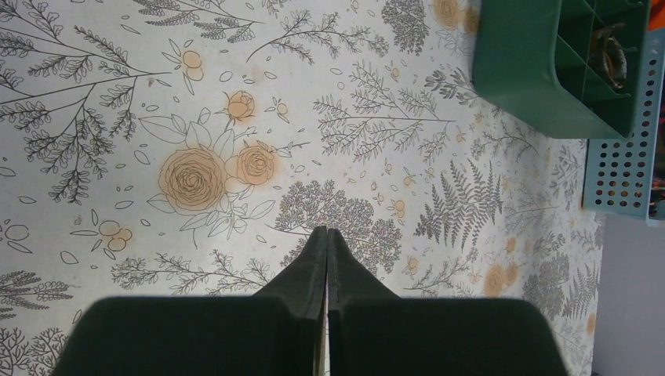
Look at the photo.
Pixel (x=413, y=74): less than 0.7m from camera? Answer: Yes.
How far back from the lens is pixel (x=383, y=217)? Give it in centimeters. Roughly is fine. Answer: Approximately 30cm.
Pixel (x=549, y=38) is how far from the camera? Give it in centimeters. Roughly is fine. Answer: Approximately 29cm.
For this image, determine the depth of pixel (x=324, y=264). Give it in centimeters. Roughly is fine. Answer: Approximately 10cm.
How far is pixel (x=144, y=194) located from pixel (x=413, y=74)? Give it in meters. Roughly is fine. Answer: Approximately 0.24m.
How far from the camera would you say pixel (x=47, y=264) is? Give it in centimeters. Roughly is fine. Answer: Approximately 17cm.
